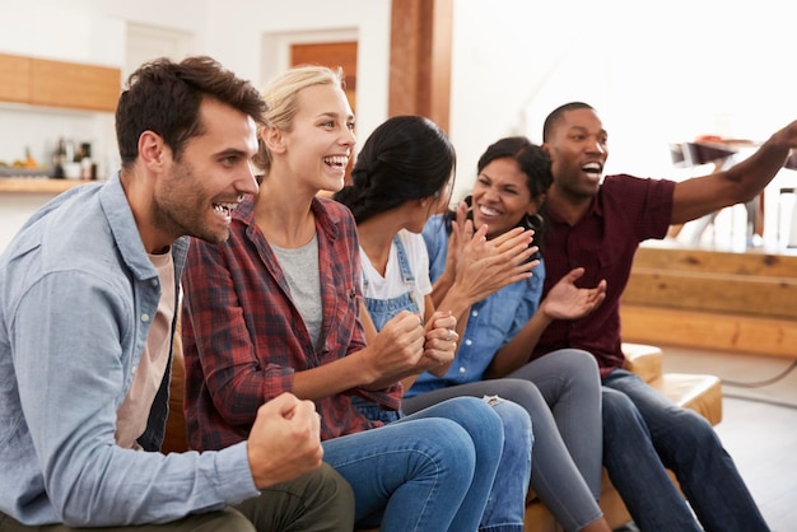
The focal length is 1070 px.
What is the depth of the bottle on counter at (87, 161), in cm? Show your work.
Endpoints: (85, 142), (90, 180)
Actual size ≈ 27.7 cm
Apparent size = √((90 - 85)² + (180 - 142)²) = 38 px
Distance from the camera = focal length × actual size / apparent size = 1070 × 27.7 / 38 = 780.0 cm
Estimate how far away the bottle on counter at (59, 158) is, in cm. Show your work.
Endpoints: (60, 137), (58, 179)
Actual size ≈ 29.5 cm
Apparent size = √((60 - 58)² + (179 - 137)²) = 42 px
Distance from the camera = focal length × actual size / apparent size = 1070 × 29.5 / 42 = 751.5 cm
